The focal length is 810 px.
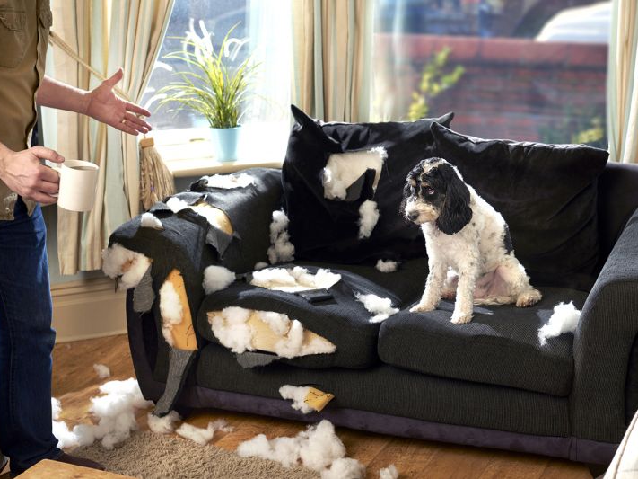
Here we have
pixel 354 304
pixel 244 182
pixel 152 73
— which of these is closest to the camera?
pixel 354 304

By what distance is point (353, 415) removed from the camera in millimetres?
2607

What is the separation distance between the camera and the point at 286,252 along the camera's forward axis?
10.2 ft

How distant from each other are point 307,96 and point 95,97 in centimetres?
143

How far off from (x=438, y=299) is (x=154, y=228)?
0.96 m

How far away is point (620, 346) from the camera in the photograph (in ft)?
7.33

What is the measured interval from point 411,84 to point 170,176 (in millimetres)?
1187

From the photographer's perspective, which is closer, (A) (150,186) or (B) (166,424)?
(B) (166,424)

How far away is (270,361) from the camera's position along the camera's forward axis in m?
2.59

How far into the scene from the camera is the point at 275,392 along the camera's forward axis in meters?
2.65

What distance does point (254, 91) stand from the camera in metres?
3.76

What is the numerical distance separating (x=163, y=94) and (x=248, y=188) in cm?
83

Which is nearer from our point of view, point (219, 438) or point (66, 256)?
point (219, 438)

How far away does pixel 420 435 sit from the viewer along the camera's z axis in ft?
8.33

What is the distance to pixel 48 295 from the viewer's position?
2.29 meters

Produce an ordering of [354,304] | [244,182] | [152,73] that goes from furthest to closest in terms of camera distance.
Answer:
[152,73], [244,182], [354,304]

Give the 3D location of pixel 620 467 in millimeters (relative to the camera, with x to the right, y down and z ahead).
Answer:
(481, 364, 1293)

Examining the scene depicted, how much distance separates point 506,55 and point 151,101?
1.65 metres

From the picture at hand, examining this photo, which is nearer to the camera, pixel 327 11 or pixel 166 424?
pixel 166 424

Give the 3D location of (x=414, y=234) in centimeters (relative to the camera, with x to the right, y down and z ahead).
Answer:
(36, -2, 303)

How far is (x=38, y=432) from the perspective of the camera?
2.35 m

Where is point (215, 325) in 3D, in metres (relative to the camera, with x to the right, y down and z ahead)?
(-0.34, 0.28, 2.65)

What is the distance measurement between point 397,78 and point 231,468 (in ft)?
6.51
